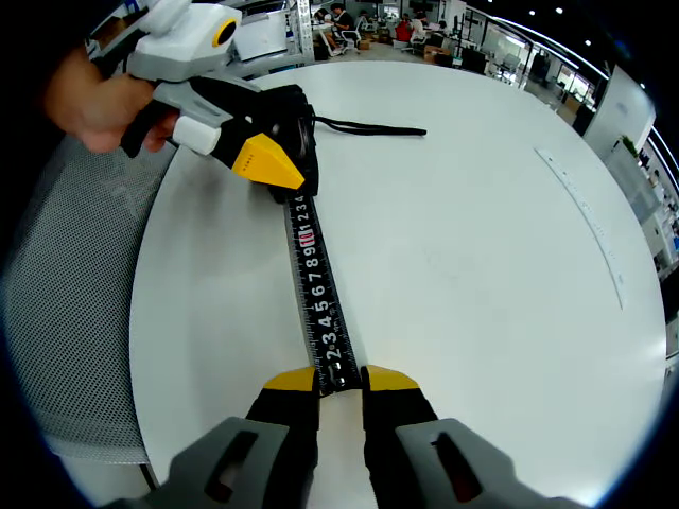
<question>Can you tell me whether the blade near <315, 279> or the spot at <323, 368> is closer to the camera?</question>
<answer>The spot at <323, 368>.</answer>
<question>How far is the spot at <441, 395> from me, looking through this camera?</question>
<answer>11.3 centimetres.</answer>
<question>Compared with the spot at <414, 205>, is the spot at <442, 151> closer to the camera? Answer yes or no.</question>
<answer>No.</answer>
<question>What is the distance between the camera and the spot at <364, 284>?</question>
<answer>14.8 centimetres.</answer>
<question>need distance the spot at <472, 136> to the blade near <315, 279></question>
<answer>28.0 centimetres.</answer>
